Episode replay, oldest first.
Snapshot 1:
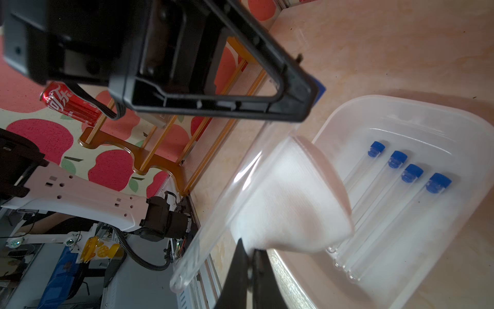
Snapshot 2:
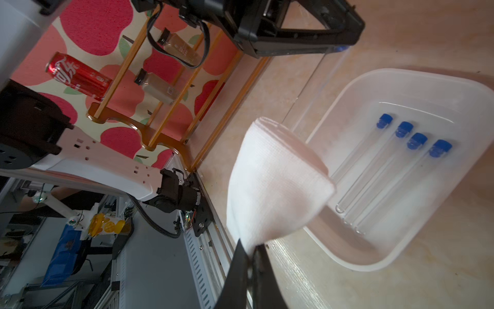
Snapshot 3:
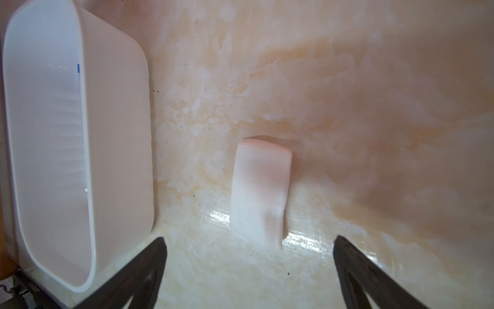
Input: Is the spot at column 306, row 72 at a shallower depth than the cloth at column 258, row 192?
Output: Yes.
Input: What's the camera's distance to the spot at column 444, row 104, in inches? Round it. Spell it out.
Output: Four inches.
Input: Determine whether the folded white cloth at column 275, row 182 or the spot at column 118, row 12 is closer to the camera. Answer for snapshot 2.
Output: The folded white cloth at column 275, row 182.
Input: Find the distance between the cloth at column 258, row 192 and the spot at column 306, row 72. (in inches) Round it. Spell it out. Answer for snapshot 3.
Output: Four inches.
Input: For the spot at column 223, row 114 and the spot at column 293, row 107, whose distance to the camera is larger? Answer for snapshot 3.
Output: The spot at column 223, row 114.
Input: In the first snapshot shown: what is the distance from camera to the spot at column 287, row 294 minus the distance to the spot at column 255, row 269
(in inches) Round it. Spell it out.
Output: Eight inches.
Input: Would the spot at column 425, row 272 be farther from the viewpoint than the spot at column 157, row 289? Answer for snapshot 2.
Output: No.
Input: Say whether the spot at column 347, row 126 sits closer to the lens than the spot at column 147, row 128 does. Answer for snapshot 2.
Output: Yes.
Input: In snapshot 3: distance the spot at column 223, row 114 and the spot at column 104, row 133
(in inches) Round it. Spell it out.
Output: Four inches.
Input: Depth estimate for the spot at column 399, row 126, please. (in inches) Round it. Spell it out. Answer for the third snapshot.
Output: Four inches.
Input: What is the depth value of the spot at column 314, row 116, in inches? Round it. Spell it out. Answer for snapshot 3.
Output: Five inches.
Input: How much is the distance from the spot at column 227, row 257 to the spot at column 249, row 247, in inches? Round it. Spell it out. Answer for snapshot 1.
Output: Thirteen inches.
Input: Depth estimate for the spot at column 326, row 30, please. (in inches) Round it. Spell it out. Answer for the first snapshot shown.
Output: Eighteen inches.
